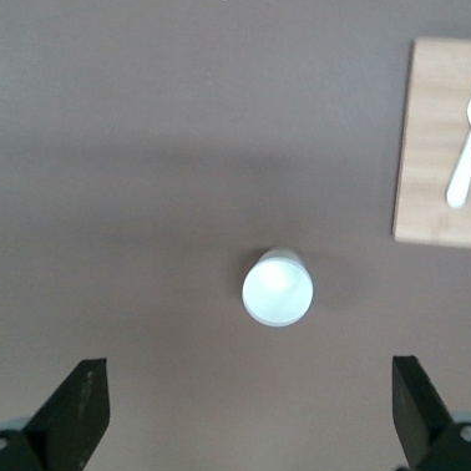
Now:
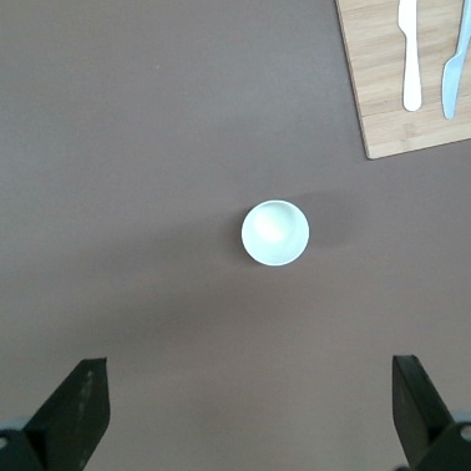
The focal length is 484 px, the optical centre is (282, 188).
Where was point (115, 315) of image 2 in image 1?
[99, 311]
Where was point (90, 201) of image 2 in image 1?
[105, 195]
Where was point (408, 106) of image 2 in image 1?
[450, 199]
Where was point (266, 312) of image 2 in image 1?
[246, 352]
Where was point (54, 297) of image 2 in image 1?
[45, 276]
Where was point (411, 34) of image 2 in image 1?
out of view
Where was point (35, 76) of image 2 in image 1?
[85, 57]
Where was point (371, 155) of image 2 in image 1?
[398, 235]
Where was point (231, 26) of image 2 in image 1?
[295, 64]
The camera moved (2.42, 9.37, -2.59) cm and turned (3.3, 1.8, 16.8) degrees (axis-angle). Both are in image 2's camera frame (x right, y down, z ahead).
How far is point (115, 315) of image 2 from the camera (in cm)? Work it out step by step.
In image 1: (99, 311)
Lens distortion: small
Corrected for the turn = (99, 311) rotated by (-3.3, -1.8, -16.8) degrees = (127, 394)
Disparity in y = 394 - 315 = 79 px
Pixels from centre = 394 - 188 = 206 px
Depth = (focal length · move down - pixels from centre · move ahead) / disparity = (484 · 9.37 - 206 · (-2.59)) / 79 = (4535.08 - (-533.54)) / 79 = 5068.62 / 79 = 64.2 cm
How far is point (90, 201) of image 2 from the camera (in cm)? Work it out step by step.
In image 1: (105, 195)
Lens distortion: small
Corrected for the turn = (105, 195) rotated by (-3.3, -1.8, -16.8) degrees = (101, 277)
Disparity in y = 277 - 201 = 76 px
Pixels from centre = 277 - 188 = 89 px
Depth = (focal length · move down - pixels from centre · move ahead) / disparity = (484 · 9.37 - 89 · (-2.59)) / 76 = (4535.08 - (-230.51)) / 76 = 4765.59 / 76 = 62.7 cm
